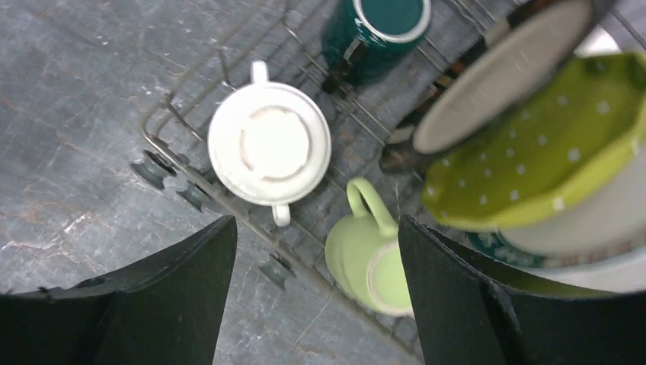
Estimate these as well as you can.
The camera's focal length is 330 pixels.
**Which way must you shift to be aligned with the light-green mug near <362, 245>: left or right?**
right

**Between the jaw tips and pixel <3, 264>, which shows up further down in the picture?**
pixel <3, 264>

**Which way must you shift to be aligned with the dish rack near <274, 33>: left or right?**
left

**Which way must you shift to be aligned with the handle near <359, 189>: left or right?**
right

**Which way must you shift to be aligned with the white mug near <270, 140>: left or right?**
left

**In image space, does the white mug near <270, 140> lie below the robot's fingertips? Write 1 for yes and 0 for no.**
0

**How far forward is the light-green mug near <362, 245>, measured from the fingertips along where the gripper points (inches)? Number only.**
1.8

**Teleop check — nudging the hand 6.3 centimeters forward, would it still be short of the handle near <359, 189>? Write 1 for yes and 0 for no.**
1

